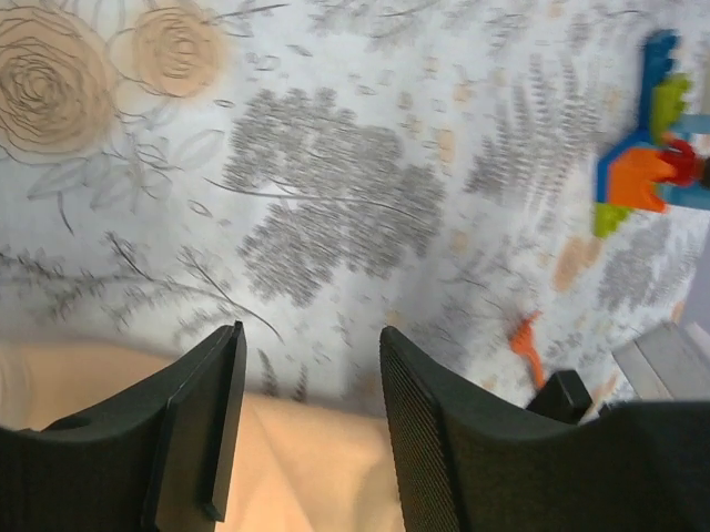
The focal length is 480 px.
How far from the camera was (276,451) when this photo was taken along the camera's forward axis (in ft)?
0.670

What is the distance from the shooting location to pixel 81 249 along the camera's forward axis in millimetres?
143

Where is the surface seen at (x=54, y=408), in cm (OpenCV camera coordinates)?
(-9.4, 4.5, 14.1)

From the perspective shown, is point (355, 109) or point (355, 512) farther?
point (355, 512)

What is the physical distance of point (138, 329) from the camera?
16.3 cm

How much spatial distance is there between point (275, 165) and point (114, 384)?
9.8 cm

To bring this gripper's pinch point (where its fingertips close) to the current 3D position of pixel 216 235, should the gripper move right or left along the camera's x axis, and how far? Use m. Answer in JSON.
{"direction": "left", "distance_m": 0.037}

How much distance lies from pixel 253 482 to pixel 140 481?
0.153 metres

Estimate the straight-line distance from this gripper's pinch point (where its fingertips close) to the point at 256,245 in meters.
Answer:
0.054

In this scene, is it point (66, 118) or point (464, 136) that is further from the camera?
point (464, 136)

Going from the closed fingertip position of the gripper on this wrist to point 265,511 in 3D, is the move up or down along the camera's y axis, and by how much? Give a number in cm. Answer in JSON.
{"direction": "down", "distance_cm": 8.7}

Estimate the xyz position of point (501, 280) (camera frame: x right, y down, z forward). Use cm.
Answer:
(9.7, 1.0, 32.4)

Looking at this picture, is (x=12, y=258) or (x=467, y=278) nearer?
(x=12, y=258)

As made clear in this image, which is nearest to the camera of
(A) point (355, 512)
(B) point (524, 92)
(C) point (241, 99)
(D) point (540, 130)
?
(C) point (241, 99)

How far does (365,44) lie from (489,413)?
165 mm

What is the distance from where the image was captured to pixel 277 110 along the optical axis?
177 mm

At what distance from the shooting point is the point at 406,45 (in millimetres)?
211

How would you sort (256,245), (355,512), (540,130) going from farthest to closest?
(540,130) > (355,512) > (256,245)

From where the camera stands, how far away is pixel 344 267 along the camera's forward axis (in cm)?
22.2

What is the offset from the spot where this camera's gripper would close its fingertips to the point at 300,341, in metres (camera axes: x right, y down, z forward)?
(-0.011, 0.014, 0.068)

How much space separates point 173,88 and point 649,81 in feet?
1.208

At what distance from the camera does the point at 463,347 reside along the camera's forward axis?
0.315 metres

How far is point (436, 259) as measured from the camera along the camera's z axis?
0.882ft

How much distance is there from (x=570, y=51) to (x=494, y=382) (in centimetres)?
22.6

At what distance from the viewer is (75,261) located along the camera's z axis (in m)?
0.143

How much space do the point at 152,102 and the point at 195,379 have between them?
0.096 metres

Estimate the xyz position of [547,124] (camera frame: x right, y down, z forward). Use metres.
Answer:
(0.119, -0.088, 0.307)
